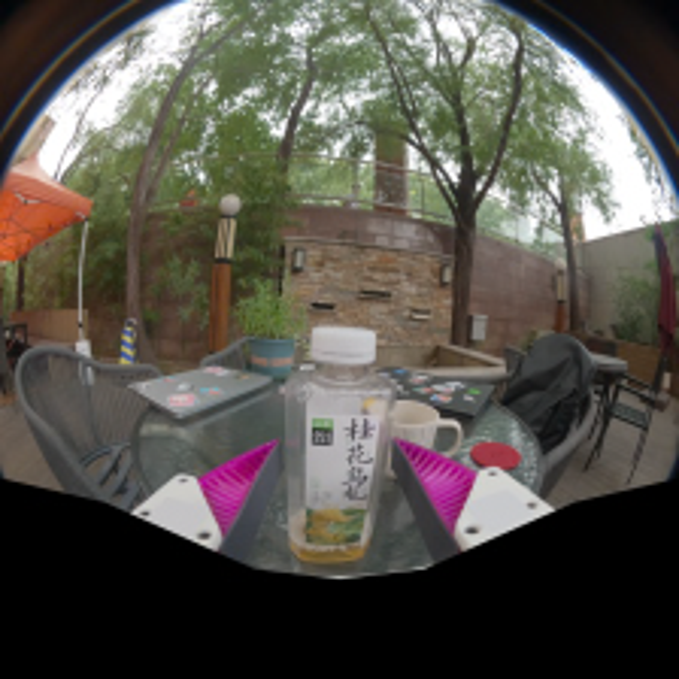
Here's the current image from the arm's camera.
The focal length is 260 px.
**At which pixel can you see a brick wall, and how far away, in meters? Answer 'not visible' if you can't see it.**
column 380, row 268, 3.5 meters

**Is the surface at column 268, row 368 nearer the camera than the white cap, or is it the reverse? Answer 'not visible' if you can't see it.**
the white cap

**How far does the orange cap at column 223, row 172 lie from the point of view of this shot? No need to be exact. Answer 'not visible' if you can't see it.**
not visible

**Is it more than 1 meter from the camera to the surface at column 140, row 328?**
yes

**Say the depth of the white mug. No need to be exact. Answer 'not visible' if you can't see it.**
~0.3 meters

